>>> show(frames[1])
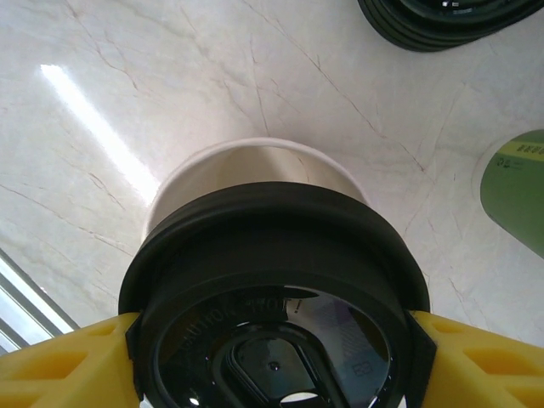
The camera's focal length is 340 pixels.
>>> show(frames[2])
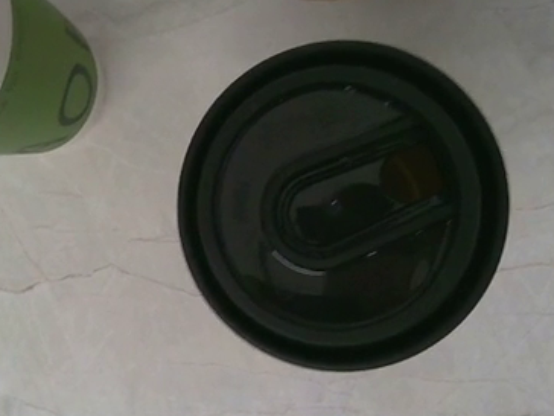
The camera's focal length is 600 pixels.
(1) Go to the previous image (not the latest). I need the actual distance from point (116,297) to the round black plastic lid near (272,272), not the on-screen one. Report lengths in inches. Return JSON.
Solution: {"result_in": 8.9}
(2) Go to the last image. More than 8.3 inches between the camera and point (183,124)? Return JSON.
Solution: {"result": true}
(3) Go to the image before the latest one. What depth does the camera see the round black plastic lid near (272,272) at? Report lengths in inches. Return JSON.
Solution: {"result_in": 2.7}
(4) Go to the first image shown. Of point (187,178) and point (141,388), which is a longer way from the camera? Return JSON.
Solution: {"result": "point (187,178)"}
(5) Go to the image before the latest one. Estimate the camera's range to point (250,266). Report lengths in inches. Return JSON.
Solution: {"result_in": 2.7}
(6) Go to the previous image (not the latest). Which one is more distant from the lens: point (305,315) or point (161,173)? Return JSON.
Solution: {"result": "point (161,173)"}
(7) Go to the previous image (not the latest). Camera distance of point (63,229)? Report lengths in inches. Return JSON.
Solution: {"result_in": 9.3}
